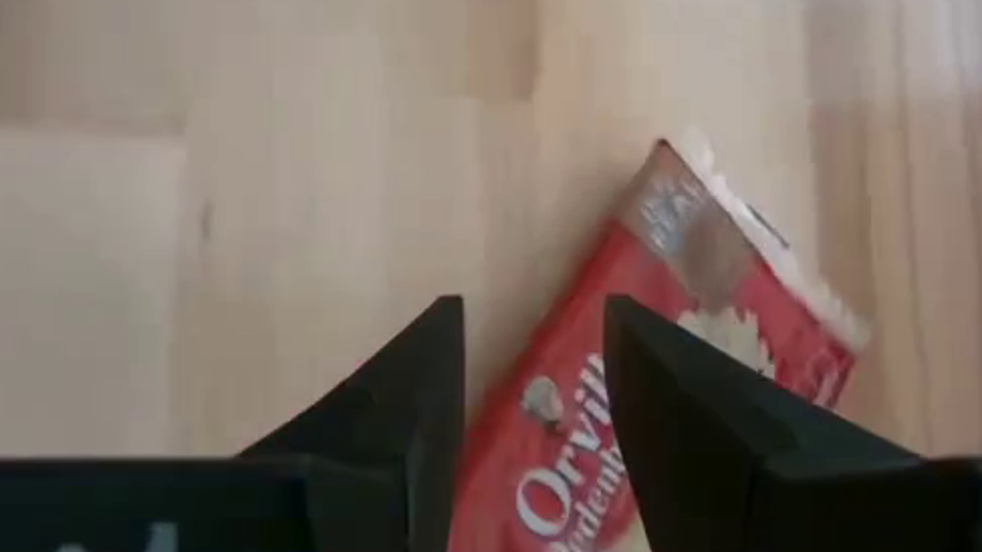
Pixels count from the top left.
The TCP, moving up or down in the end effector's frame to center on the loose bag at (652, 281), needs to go 2.8 cm down.
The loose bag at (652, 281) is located 8.3 cm from the end effector's fingertips.
